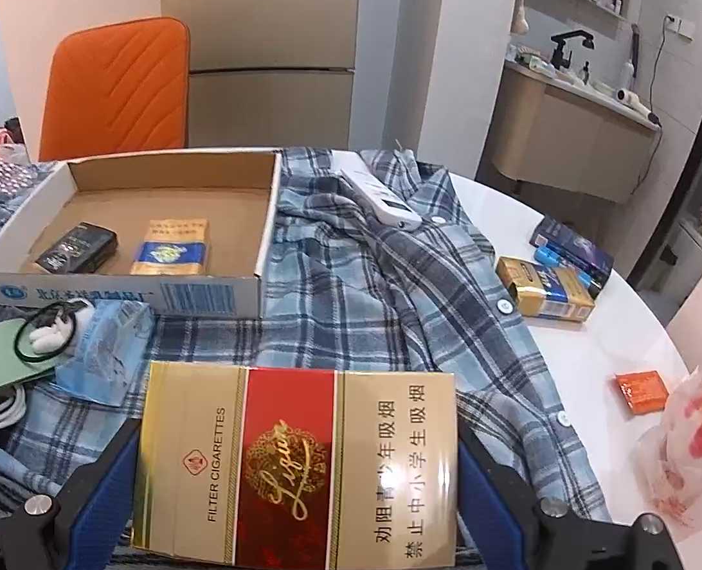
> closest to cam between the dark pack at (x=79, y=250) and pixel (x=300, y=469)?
pixel (x=300, y=469)
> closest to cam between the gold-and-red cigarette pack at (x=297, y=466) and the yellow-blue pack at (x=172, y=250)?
the gold-and-red cigarette pack
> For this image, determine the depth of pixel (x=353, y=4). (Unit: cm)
85.7 cm
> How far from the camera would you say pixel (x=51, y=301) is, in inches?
9.2 in
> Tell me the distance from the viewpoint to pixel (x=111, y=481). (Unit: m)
0.072 m
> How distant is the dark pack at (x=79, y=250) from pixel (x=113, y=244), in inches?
1.3 in
